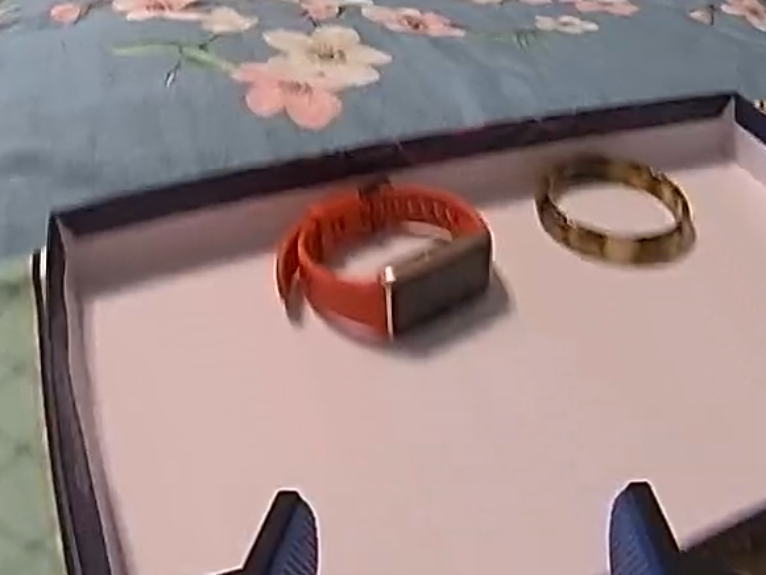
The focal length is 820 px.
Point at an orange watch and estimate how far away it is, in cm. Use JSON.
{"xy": [397, 300], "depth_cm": 24.8}
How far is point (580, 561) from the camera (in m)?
0.20
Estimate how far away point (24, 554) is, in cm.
18.7
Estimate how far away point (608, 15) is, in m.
0.76
